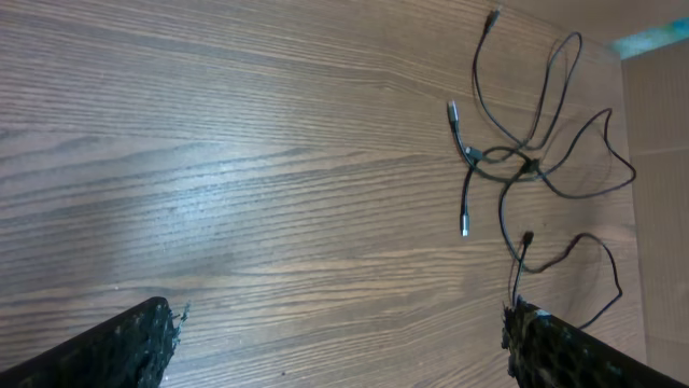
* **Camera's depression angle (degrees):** 60
